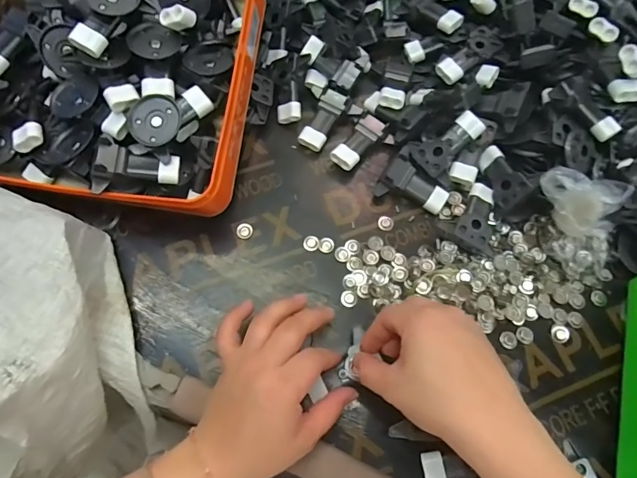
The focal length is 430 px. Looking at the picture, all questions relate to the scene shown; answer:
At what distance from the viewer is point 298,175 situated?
0.429m

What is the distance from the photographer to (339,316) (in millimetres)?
382

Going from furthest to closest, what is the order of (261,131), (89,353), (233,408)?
(261,131)
(89,353)
(233,408)

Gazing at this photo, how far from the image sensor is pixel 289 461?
29.7 cm

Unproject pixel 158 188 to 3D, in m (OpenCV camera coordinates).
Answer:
(-0.138, -0.044, 0.368)

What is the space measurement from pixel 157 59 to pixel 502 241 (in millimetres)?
345

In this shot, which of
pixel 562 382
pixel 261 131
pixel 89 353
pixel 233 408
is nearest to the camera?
pixel 233 408

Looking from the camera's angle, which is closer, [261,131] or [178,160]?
[178,160]

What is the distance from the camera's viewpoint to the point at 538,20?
1.372ft

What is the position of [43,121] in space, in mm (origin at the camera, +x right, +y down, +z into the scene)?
(-241, -103, 375)

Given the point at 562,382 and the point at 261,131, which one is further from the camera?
the point at 261,131

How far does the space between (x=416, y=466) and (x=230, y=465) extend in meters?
0.144

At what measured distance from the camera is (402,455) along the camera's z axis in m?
0.337

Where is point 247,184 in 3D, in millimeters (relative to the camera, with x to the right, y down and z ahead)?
(-70, -54, 423)

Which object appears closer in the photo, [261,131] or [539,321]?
[539,321]

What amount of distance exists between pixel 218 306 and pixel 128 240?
0.362ft

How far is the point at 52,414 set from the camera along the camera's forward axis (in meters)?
0.310

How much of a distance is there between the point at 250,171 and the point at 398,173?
0.147 metres

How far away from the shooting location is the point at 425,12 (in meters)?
0.457

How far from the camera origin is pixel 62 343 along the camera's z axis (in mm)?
303

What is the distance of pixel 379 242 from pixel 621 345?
0.228 m

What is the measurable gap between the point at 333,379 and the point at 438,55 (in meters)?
0.353

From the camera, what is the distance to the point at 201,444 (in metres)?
0.301
